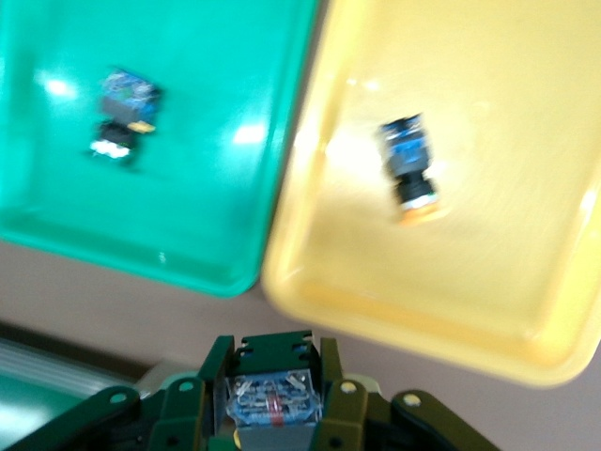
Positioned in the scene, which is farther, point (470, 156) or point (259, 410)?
point (470, 156)

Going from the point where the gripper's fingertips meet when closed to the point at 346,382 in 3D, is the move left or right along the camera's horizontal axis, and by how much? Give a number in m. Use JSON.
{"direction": "right", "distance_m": 0.025}

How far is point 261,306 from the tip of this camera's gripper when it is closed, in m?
0.166

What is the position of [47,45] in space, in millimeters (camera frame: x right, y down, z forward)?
(-224, -159, 316)

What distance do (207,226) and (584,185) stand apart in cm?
31.4

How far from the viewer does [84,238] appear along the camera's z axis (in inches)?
12.73

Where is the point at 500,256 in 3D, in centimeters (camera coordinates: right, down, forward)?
(16.5, 2.5, 30.3)

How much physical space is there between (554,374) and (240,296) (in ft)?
0.870

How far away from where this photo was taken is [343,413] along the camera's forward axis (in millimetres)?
101

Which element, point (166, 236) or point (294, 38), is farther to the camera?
point (166, 236)

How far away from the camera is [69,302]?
0.343 m

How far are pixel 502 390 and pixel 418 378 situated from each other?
0.074 meters

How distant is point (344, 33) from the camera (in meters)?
0.272

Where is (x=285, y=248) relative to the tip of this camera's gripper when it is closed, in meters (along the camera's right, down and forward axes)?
(-0.003, -0.042, 0.131)

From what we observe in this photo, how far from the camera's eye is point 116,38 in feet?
1.016

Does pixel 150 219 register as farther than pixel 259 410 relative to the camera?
Yes

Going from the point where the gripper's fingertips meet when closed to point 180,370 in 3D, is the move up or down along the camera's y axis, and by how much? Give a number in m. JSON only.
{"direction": "down", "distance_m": 0.073}

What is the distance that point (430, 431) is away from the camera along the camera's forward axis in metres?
0.095

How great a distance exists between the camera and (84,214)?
331 millimetres

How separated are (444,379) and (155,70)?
1.211ft

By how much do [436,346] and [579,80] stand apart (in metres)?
0.236

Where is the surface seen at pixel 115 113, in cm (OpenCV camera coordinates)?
(-15.0, -9.1, 28.9)

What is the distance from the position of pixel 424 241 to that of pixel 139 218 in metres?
0.252

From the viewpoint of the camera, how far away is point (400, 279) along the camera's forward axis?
1.027 feet

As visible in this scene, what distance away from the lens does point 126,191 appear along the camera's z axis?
1.067 feet
